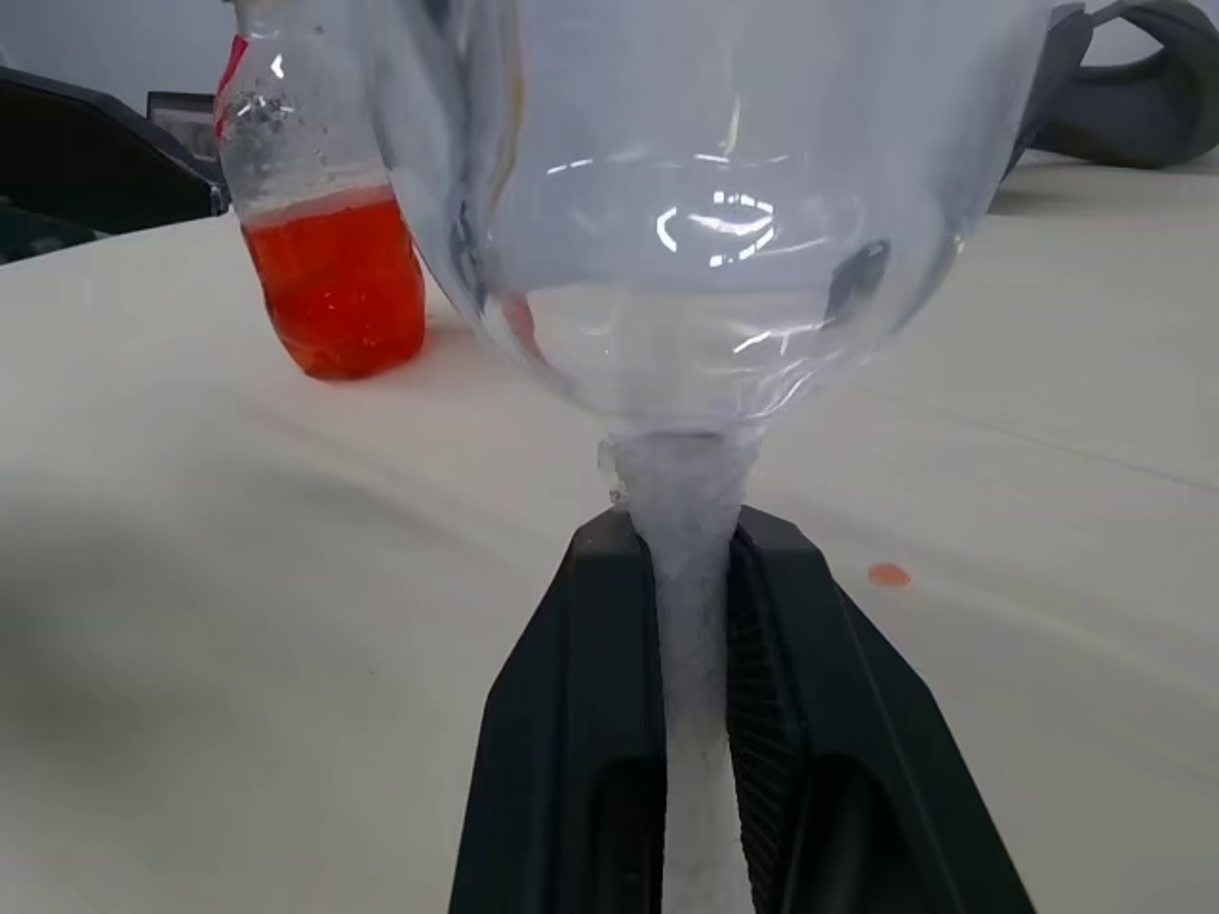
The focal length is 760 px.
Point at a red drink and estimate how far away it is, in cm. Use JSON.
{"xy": [336, 265], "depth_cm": 28.7}
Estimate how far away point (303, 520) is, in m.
0.240
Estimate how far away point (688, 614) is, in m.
0.082
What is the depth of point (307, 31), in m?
0.250
